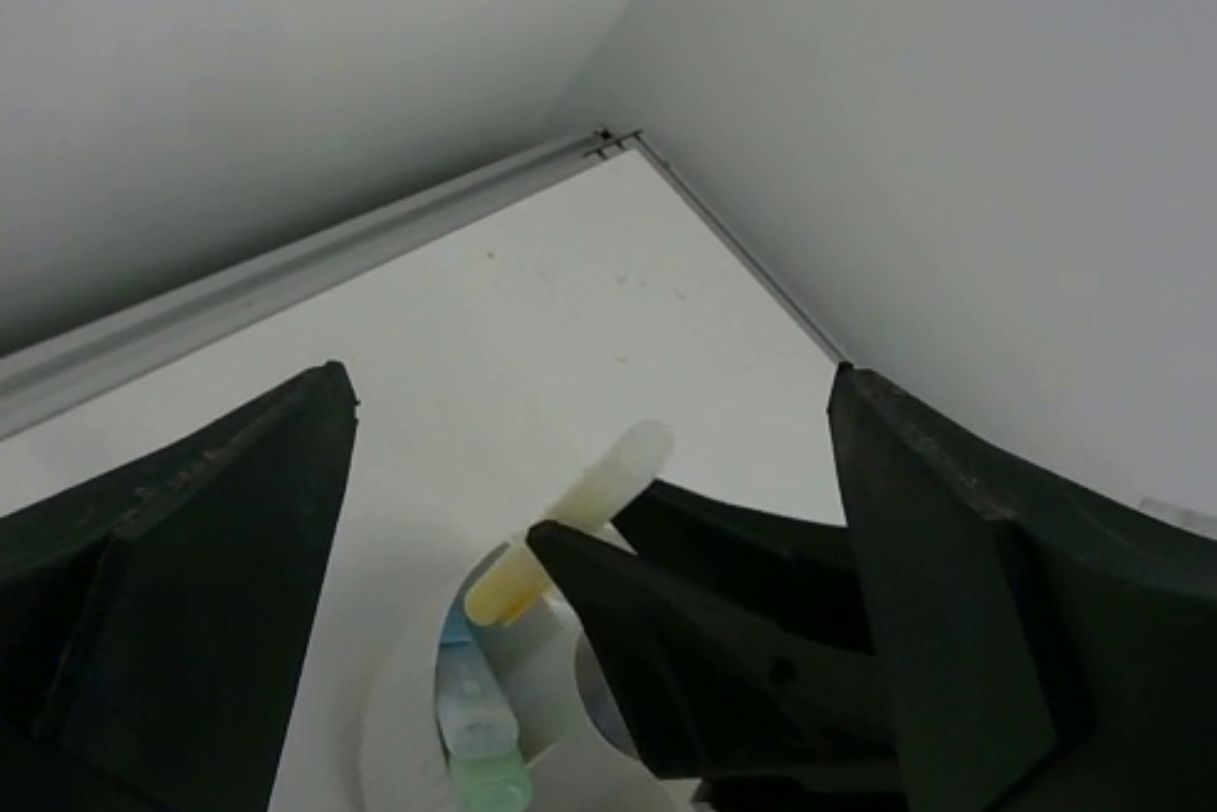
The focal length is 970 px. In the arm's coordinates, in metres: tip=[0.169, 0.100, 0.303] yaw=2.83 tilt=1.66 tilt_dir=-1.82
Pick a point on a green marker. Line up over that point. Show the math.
Green marker: at (486, 771)
Where the gripper would land: below the picture
Error right in the picture ≈ 0.081 m
Error up in the picture ≈ 0.015 m
Picture right, in the arm's axes = (cos(yaw), sin(yaw)) = (cos(2.83), sin(2.83)) = (-0.952, 0.307)
Picture up, in the arm's axes = (-sin(yaw), cos(yaw)) = (-0.307, -0.952)
Move = error right * picture right + error up * picture up = 0.081 * (-0.952, 0.307) + 0.015 * (-0.307, -0.952) = (-0.082, 0.011) m
Target = tip + move = (0.169, 0.100) + (-0.082, 0.011) = (0.087, 0.111) m
Length of the move = sqrt((-0.082)^2 + 0.011^2) = 0.083 m
Lined up before the move (within 0.02 m)? 0.083 >= 0.02, so no
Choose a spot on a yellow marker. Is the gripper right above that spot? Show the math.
Yellow marker: at (577, 521)
Where the gripper would land: below the picture
Error right in the picture ≈ 0.064 m
Error up in the picture ≈ 0.056 m
Picture right, in the arm's axes = (cos(yaw), sin(yaw)) = (cos(2.83), sin(2.83)) = (-0.952, 0.307)
Picture up, in the arm's axes = (-sin(yaw), cos(yaw)) = (-0.307, -0.952)
Move = error right * picture right + error up * picture up = 0.064 * (-0.952, 0.307) + 0.056 * (-0.307, -0.952) = (-0.078, -0.034) m
Target = tip + move = (0.169, 0.100) + (-0.078, -0.034) = (0.091, 0.066) m
Length of the move = sqrt((-0.078)^2 + (-0.034)^2) = 0.085 m
Lined up (within 0.02 m)? 0.085 >= 0.02, so no
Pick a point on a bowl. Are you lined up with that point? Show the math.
Bowl: at (406, 748)
Where the gripper would land: below the picture
Error right in the picture ≈ 0.073 m
Error up in the picture ≈ 0.034 m
Picture right, in the arm's axes = (cos(yaw), sin(yaw)) = (cos(2.83), sin(2.83)) = (-0.952, 0.307)
Picture up, in the arm's axes = (-sin(yaw), cos(yaw)) = (-0.307, -0.952)
Move = error right * picture right + error up * picture up = 0.073 * (-0.952, 0.307) + 0.034 * (-0.307, -0.952) = (-0.080, -0.010) m
Target = tip + move = (0.169, 0.100) + (-0.080, -0.010) = (0.089, 0.090) m
Length of the move = sqrt((-0.080)^2 + (-0.010)^2) = 0.081 m
Lined up (within 0.02 m)? 0.081 >= 0.02, so no
